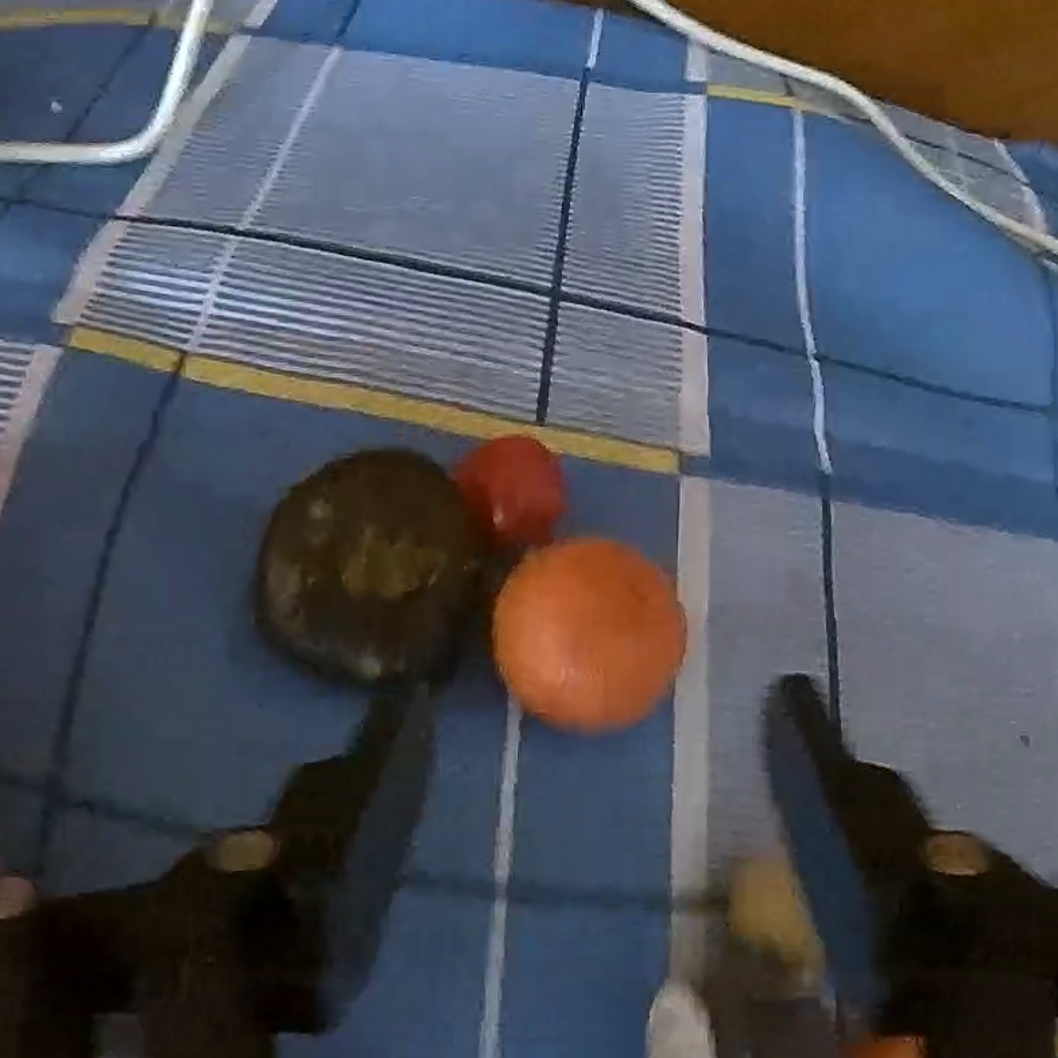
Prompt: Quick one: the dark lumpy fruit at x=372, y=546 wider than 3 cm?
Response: Yes.

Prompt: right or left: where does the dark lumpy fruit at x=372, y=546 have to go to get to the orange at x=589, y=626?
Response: Right.

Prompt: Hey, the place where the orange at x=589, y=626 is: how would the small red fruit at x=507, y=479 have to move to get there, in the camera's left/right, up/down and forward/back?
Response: 1.8 cm to the right; 2.7 cm down; 2.4 cm back.

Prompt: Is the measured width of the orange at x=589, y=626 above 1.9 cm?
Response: Yes.

